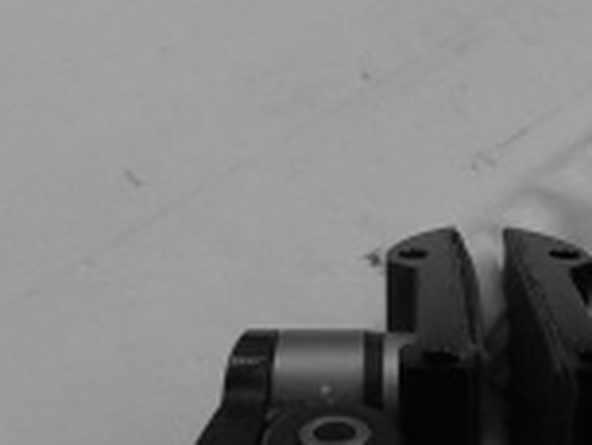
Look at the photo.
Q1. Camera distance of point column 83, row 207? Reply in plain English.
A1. Estimated at 18.9 centimeters.

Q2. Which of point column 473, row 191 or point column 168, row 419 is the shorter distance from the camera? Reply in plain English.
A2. Point column 168, row 419, it seems.

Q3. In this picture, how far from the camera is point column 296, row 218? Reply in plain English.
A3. 18.9 centimeters or so.

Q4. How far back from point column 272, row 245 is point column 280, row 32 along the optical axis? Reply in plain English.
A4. by 4.6 centimeters

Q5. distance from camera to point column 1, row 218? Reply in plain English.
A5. That's 18.6 centimeters.

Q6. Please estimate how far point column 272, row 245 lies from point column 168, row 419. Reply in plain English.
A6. Looks like 4.5 centimeters.

